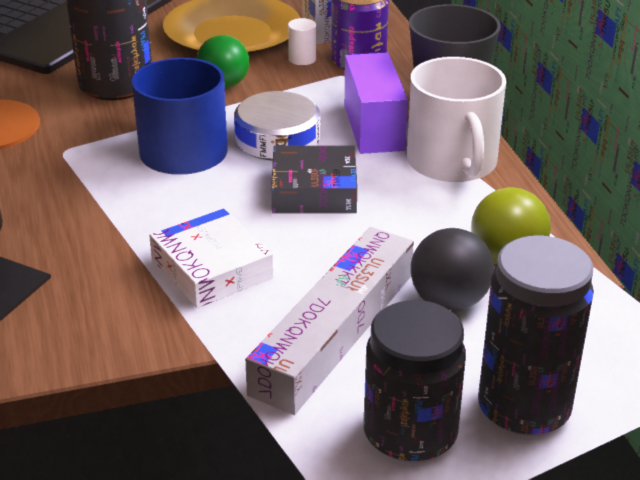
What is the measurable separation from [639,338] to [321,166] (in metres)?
0.33

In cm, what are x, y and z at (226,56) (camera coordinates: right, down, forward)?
(-9.8, -19.2, 118.8)

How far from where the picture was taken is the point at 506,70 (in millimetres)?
1861

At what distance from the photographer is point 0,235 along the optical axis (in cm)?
100.4

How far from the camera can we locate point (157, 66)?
1.10m

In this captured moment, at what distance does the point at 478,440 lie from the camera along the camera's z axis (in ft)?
2.63

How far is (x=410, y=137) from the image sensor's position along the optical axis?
42.74 inches

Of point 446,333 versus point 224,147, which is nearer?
point 446,333

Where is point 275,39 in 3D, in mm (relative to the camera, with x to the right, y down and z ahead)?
(-51, -229, 1297)

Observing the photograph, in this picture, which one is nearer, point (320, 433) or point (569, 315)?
point (569, 315)

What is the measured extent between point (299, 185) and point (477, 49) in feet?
0.78

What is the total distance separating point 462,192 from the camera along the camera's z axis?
1.06 m

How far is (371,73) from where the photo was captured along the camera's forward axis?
3.712 ft

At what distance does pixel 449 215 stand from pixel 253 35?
413 mm

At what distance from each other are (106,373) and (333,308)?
17.8 centimetres

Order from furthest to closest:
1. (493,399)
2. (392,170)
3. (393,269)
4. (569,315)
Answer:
(392,170) → (393,269) → (493,399) → (569,315)

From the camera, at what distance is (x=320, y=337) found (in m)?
0.83
